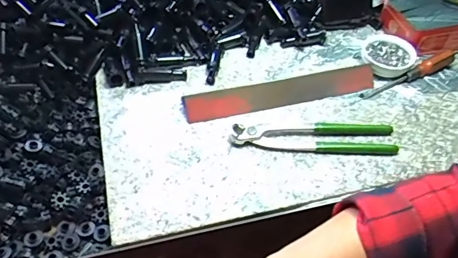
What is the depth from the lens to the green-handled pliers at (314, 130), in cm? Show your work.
Edges: (229, 138), (397, 145)
Actual size across the view: about 20.5 cm
Apparent size = sqrt((397 - 229)^2 + (145 - 138)^2) = 168 px
Focal length: about 430 px
Distance = focal length * actual size / apparent size = 430 * 20.5 / 168 = 52.5 cm
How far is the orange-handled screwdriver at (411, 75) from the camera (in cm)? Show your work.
Edges: (363, 99), (457, 52)
Actual size across the view: about 14.6 cm
Apparent size = sqrt((457 - 363)^2 + (99 - 52)^2) = 105 px
Distance = focal length * actual size / apparent size = 430 * 14.6 / 105 = 59.8 cm
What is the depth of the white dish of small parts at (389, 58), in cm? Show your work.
Edges: (361, 57), (418, 57)
Actual size across the view: about 8.1 cm
Apparent size = 418 - 361 = 57 px
Distance = focal length * actual size / apparent size = 430 * 8.1 / 57 = 61.1 cm
